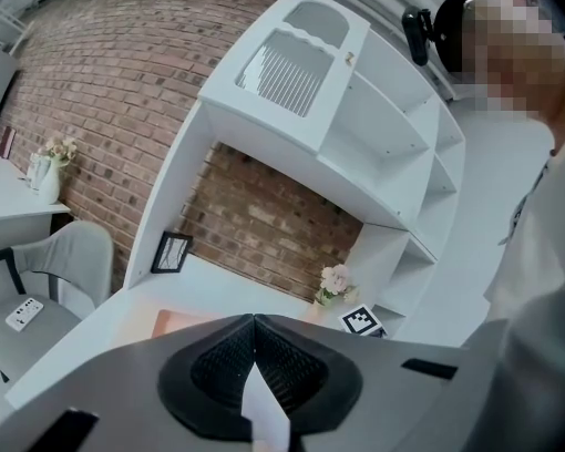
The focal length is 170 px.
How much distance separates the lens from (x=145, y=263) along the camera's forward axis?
37.6 cm

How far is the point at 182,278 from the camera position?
514 mm

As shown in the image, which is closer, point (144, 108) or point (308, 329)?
point (308, 329)

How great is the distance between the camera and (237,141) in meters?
0.48

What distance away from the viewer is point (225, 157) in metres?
0.61

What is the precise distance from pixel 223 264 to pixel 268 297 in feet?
0.78

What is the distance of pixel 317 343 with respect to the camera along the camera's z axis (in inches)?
2.73

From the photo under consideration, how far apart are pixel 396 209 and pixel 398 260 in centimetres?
18.8

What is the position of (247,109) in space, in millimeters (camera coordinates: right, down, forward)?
(-66, -253, 314)

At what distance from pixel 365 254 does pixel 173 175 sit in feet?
2.29

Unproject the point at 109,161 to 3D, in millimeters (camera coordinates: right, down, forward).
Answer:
(-734, -300, 468)

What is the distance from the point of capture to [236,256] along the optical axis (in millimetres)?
675

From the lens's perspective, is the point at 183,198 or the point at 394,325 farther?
the point at 394,325

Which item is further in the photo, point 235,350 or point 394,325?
point 394,325

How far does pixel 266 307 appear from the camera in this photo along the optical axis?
0.65 meters

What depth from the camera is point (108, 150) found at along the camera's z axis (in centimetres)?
45.9

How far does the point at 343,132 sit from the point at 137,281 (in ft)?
3.02

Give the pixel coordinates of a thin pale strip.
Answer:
[265, 408]
